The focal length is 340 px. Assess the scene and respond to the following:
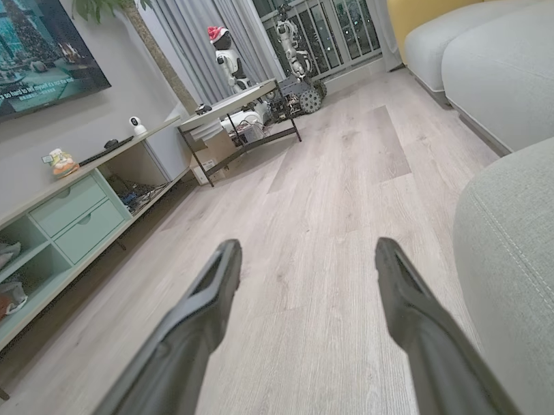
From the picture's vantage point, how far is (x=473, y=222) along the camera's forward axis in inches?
15.81

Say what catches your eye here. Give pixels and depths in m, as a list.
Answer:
- low metal table (242, 99): 2.160 m
- TV console (26, 236): 1.555 m

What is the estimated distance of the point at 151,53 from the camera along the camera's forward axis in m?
2.711

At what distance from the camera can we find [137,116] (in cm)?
265.8

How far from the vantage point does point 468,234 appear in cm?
40.5

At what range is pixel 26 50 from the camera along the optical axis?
194.3 centimetres

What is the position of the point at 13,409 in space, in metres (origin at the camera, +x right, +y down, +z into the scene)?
(-0.859, 0.662, 1.178)

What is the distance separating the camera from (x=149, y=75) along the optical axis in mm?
2903

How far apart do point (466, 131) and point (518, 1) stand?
0.809 metres

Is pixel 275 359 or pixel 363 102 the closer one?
pixel 275 359

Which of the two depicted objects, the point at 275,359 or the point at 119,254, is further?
the point at 119,254

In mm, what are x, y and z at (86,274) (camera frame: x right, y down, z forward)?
(-1064, 381, 2022)

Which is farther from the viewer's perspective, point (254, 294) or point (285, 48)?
point (285, 48)

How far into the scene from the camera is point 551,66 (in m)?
0.661

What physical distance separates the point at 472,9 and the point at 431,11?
1.573 ft

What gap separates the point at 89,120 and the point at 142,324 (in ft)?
5.201

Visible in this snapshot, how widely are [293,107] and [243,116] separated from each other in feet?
1.613

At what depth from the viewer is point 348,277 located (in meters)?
0.948
